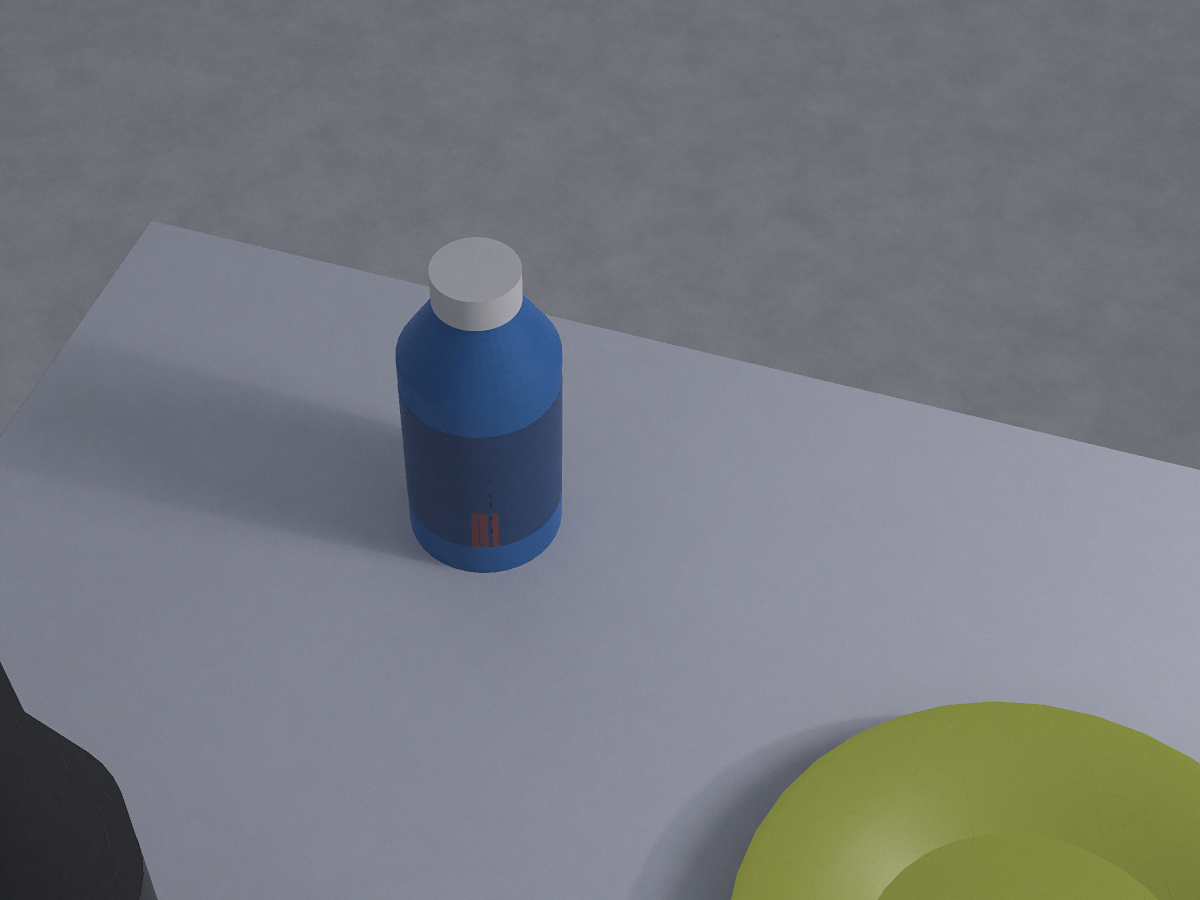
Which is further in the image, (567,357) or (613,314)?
(613,314)

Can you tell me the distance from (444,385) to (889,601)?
18.2 cm

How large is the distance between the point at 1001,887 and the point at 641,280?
1.58 m

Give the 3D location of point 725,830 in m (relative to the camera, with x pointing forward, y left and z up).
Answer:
(0.619, -0.041, -0.123)

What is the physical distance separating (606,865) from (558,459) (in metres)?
0.14

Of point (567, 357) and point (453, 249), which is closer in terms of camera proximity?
point (453, 249)

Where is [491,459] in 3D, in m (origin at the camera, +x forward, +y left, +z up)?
(0.638, 0.036, -0.003)

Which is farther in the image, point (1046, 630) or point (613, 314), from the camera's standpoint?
point (613, 314)

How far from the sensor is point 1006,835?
61.5 centimetres

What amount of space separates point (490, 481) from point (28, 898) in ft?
0.82

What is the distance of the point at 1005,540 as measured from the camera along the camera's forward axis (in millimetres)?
699

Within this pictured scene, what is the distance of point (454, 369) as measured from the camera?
0.62 meters

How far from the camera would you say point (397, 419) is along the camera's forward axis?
28.86 inches

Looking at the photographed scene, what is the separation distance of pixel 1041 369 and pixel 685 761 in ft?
4.96

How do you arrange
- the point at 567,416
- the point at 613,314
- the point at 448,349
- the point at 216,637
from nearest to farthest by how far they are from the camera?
the point at 448,349, the point at 216,637, the point at 567,416, the point at 613,314

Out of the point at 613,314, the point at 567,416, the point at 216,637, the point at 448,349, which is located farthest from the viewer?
the point at 613,314

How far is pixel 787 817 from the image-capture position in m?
0.60

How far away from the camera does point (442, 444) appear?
0.64 meters

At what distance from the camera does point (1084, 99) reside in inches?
93.24

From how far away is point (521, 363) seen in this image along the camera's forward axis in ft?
2.04

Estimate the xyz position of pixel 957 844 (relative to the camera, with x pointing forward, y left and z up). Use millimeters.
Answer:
(612, -115, -127)

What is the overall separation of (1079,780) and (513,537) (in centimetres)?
20.9

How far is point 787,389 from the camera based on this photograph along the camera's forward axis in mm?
747
